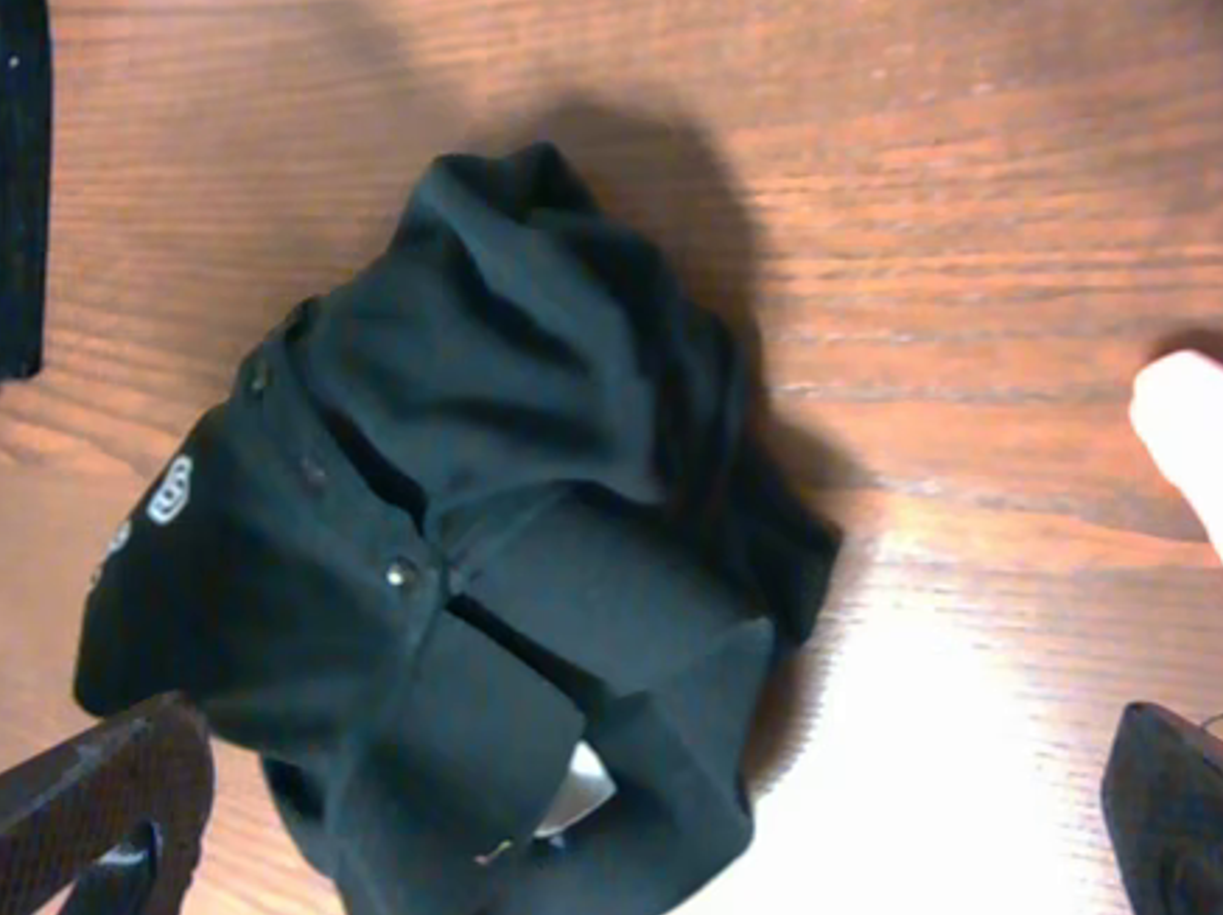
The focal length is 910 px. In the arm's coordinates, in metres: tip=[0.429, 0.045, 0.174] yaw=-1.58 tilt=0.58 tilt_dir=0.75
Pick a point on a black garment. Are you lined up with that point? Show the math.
Black garment: pixel (471, 563)
Going straight down, the gripper lands at: (918, 549)
Error right in the image ≈ -0.112 m
Error up in the image ≈ -0.004 m
Image right, in the arm's axes = (cos(yaw), sin(yaw)) = (cos(-1.58), sin(-1.58)) = (-0.009, -1.000)
Image up, in the arm's axes = (-sin(yaw), cos(yaw)) = (1.000, -0.009)
Move = error right × image right + error up × image up = -0.112 × (-0.009, -1.000) + (-0.004) × (1.000, -0.009) = (-0.003, 0.112) m
New position = tip + move = (0.429, 0.045) + (-0.003, 0.112) = (0.426, 0.157) m
Distance to move = √((-0.003)² + 0.112²) = 0.112 m
Lined up (within 0.02 m)? 0.112 ≥ 0.02, so no
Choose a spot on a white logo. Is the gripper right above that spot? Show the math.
White logo: pixel (172, 496)
Going straight down, the gripper lands at: (918, 549)
Error right in the image ≈ -0.226 m
Error up in the image ≈ 0.010 m
Image right, in the arm's axes = (cos(yaw), sin(yaw)) = (cos(-1.58), sin(-1.58)) = (-0.009, -1.000)
Image up, in the arm's axes = (-sin(yaw), cos(yaw)) = (1.000, -0.009)
Move = error right × image right + error up × image up = -0.226 × (-0.009, -1.000) + 0.010 × (1.000, -0.009) = (0.012, 0.226) m
New position = tip + move = (0.429, 0.045) + (0.012, 0.226) = (0.441, 0.271) m
Distance to move = √(0.012² + 0.226²) = 0.226 m
Lined up (within 0.02 m)? 0.226 ≥ 0.02, so no
